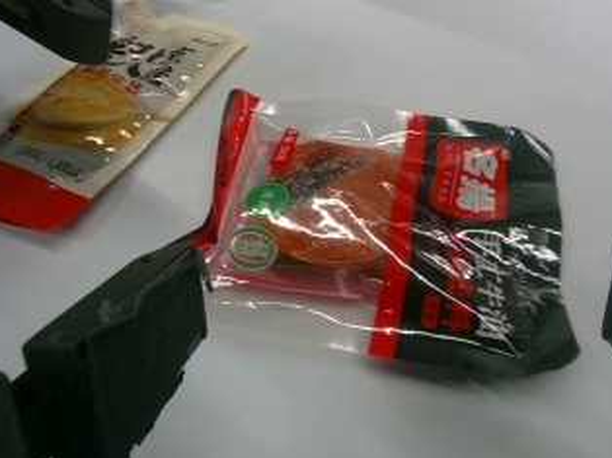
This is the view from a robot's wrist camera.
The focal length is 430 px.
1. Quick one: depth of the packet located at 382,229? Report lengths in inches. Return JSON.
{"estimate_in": 6.2}
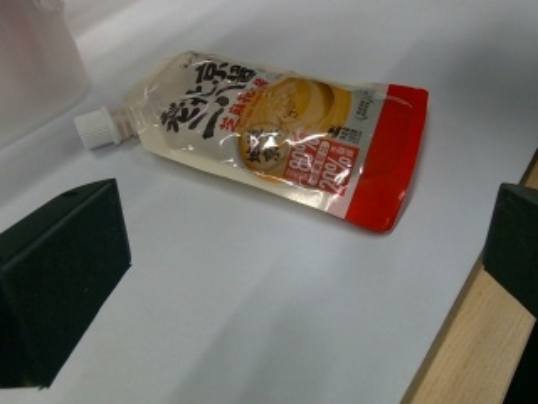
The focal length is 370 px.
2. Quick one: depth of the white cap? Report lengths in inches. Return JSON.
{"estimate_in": 7.2}
